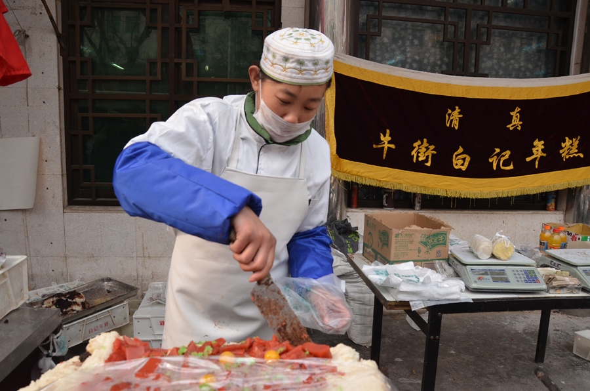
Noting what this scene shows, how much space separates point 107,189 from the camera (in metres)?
4.13

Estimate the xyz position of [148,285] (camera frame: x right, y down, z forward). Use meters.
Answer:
(-1.63, 1.00, 4.16)

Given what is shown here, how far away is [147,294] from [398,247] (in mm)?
2313

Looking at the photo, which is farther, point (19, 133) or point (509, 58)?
point (509, 58)

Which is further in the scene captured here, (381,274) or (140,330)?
(140,330)

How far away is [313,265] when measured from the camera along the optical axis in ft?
4.95

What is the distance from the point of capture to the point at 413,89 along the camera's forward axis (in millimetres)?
3906

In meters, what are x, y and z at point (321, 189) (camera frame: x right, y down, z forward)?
(0.12, -0.03, 1.68)

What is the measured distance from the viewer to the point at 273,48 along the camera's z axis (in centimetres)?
132

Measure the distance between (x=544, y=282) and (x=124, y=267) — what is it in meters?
3.90

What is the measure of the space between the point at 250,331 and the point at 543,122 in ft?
13.9

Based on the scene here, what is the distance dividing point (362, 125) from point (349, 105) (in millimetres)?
247

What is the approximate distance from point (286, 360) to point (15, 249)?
4.11 metres

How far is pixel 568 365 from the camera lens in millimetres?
3408

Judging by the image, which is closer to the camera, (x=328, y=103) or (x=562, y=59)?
(x=328, y=103)

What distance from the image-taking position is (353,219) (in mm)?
4316

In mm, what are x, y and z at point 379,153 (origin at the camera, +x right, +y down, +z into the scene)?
(895, -442, 3967)

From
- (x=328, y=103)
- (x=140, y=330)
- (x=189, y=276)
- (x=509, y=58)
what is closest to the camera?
(x=189, y=276)

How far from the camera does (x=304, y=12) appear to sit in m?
4.02

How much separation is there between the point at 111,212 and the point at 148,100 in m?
1.25

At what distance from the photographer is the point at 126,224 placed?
4.03 m

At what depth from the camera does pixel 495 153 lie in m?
4.19

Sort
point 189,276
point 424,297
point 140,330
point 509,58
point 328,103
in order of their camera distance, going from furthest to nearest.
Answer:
1. point 509,58
2. point 328,103
3. point 140,330
4. point 424,297
5. point 189,276
